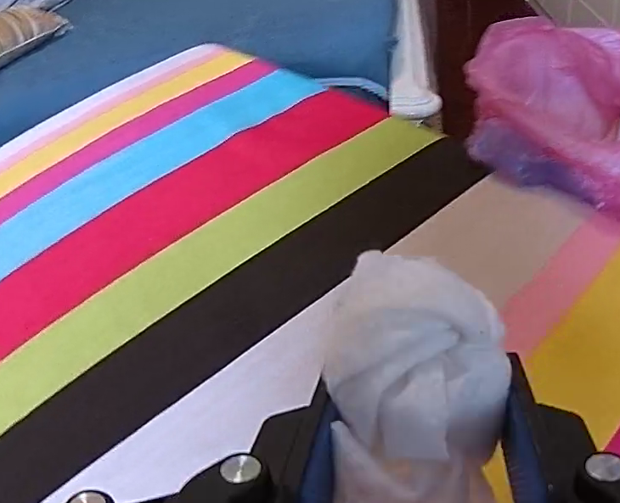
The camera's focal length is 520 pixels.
1. At what distance from the camera does point column 383, row 265 appear?
4.5 inches.
2. In this picture, how far from the camera is point column 402, row 156?
11.4 inches.
3. In terms of depth, which comes first from the camera: point column 546, row 276 or point column 14, row 263?
Point column 546, row 276.
4. So how far away from us is point column 259, row 252 in this picture?
9.9 inches.
5. With point column 452, row 457 as zero, what's the depth of point column 76, row 292?
6.4 inches.
6. Distance between point column 259, row 252 and point column 14, row 263 please
6.4 inches.
7. What distance separates point column 546, row 276 from point column 452, row 457?
5.5 inches.
